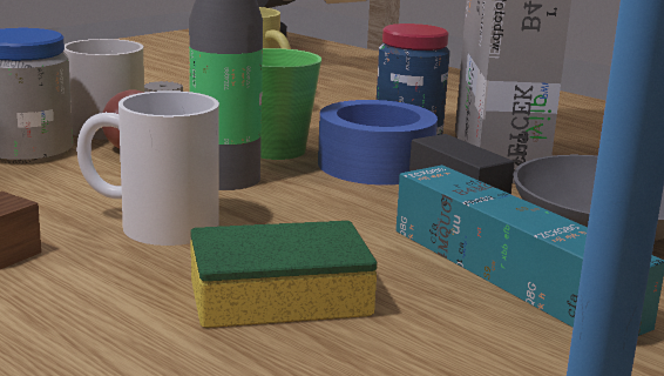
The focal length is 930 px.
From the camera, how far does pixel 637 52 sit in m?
0.200

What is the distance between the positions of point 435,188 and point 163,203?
0.193 meters

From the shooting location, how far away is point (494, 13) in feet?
2.529

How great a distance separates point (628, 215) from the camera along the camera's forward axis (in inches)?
8.34

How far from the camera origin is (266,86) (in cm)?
82.5

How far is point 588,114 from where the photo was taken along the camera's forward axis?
105.8 centimetres

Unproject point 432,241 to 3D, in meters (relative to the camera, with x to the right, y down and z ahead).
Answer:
(0.072, 0.039, 0.673)

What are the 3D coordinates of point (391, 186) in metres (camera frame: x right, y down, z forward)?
(0.051, -0.002, 0.803)

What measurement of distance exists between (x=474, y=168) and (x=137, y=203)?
25.8cm

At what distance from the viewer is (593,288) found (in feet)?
0.726

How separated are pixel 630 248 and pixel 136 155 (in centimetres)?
48.0

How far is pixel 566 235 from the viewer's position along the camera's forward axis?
590 mm

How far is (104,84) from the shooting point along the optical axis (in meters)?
0.877

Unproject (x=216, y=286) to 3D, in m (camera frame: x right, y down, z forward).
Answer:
(-0.068, 0.057, 0.545)

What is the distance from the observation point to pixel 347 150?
2.632 feet
